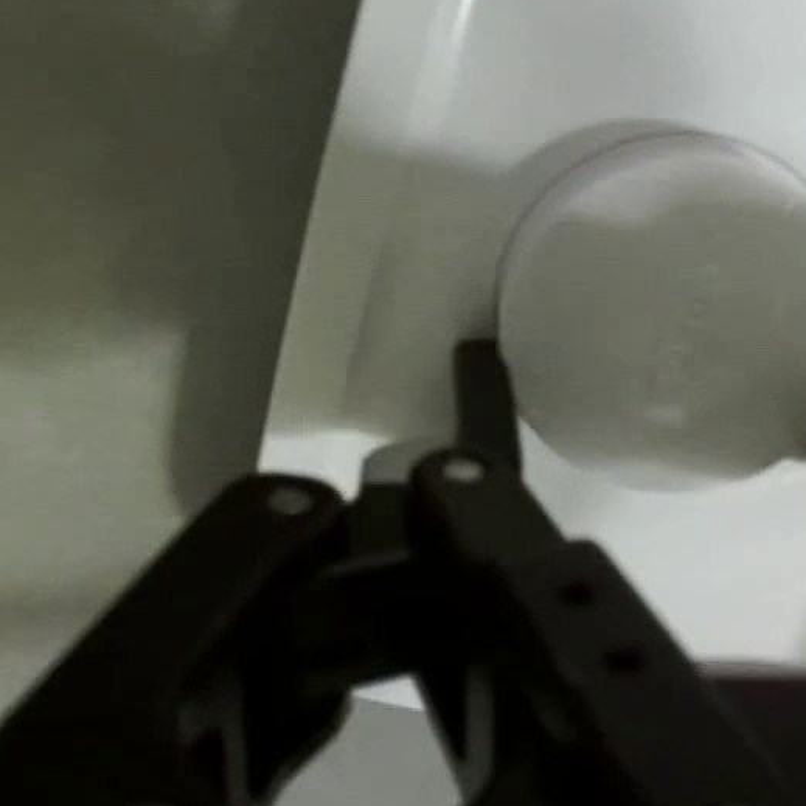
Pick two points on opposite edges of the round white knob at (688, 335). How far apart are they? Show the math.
Actual size ≈ 5.3 cm
Opposite edges: (632, 139), (730, 481)
Size in pixels = √((730 - 632)² + (481 - 139)²) = 356 px
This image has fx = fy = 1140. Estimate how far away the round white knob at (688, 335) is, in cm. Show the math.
Distance = focal length · actual size / size in pixels = 1140 · 5.3 / 356 = 17.0 cm
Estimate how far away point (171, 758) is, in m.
0.08
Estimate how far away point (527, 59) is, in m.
0.17
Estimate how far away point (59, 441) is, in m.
0.20
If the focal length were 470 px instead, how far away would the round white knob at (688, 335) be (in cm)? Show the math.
Distance = focal length · actual size / size in pixels = 470 · 5.3 / 356 = 7.0 cm
